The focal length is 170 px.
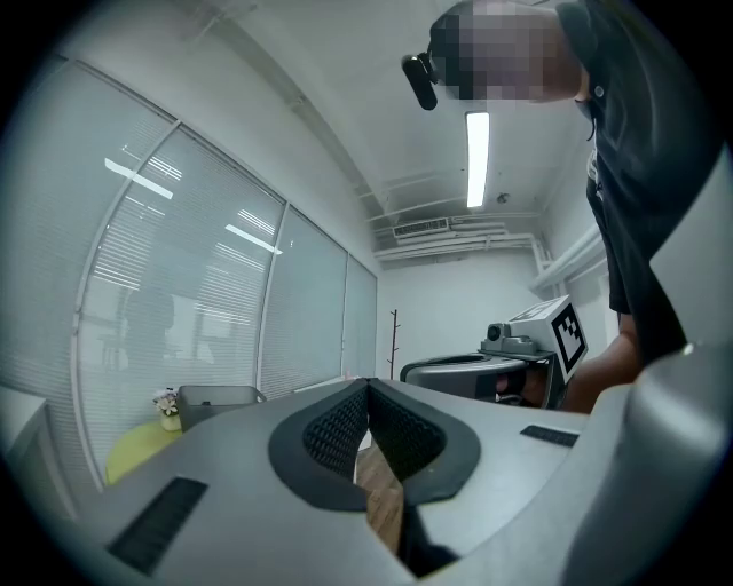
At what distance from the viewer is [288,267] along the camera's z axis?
55.63 inches

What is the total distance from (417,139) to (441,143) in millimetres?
319

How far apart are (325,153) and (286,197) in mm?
1186

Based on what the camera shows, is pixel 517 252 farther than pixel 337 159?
Yes

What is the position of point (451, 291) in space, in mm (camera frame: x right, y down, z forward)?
(1480, -61, 2836)

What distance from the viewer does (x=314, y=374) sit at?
1561 mm

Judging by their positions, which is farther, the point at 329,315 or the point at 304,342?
the point at 329,315

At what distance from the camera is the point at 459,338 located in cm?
256.4

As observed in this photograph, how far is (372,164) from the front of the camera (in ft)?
6.769

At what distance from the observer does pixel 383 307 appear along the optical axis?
314.5cm

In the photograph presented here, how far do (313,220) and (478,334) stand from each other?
2.873 m

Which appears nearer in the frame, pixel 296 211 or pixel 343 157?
pixel 296 211

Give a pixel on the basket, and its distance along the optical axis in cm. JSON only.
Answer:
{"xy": [218, 396], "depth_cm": 59.5}

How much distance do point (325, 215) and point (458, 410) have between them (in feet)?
7.199

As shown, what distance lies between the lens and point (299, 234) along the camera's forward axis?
5.093 ft

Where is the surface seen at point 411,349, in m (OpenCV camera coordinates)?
(0.746, 0.917, 2.757)

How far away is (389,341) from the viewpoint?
9.550ft

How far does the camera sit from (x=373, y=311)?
2994 mm
